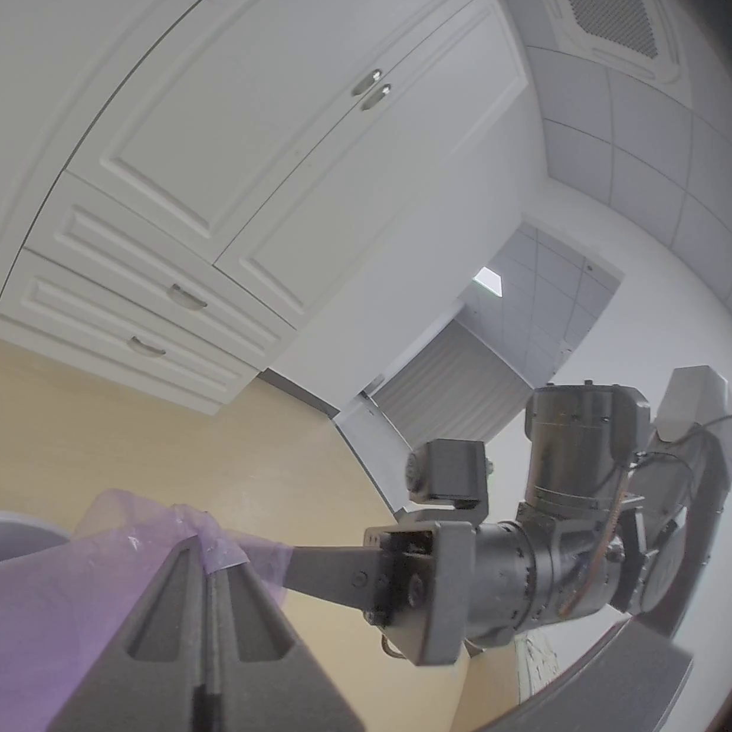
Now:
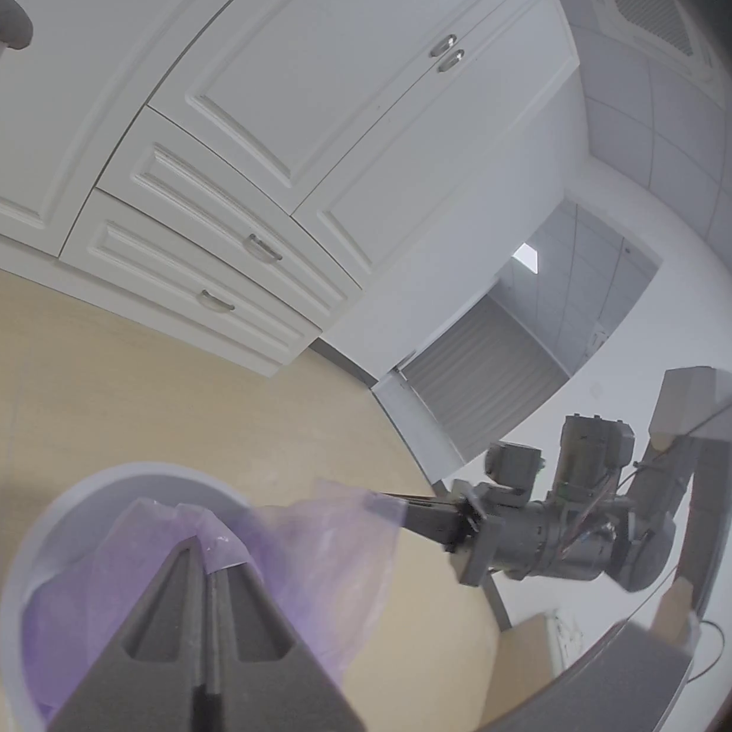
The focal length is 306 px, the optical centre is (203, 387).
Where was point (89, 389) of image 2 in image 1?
[15, 434]
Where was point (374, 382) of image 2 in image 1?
[336, 412]
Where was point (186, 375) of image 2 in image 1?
[118, 417]
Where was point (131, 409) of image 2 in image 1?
[54, 453]
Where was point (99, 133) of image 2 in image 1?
[24, 197]
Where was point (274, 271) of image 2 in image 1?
[201, 316]
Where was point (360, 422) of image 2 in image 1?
[315, 454]
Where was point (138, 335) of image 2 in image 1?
[73, 380]
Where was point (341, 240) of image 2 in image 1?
[268, 284]
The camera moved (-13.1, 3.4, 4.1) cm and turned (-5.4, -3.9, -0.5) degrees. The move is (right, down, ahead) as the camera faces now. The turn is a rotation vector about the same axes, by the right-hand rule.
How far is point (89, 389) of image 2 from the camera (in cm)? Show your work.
In image 1: (15, 434)
Lens distortion: too large to triangulate
Depth by eye: about 54.8 cm
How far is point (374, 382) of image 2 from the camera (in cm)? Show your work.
In image 1: (336, 412)
Lens distortion: too large to triangulate
Depth by eye: about 236.0 cm
